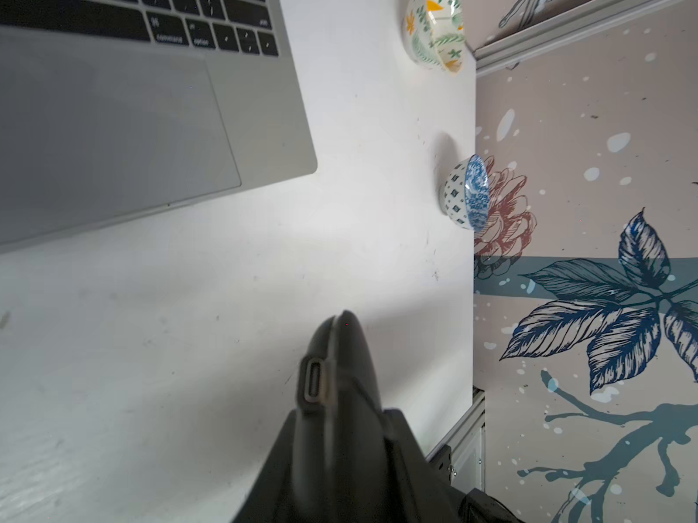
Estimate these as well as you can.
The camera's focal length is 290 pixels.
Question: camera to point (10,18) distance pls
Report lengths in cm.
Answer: That's 13.6 cm.

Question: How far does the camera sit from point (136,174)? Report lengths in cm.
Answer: Estimated at 17.8 cm.

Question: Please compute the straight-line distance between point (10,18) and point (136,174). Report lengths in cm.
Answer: 7.9 cm or so.

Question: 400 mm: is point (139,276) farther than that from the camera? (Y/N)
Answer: N

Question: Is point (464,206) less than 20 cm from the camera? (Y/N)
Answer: N

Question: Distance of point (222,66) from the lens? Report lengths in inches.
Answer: About 8.4 in from the camera.

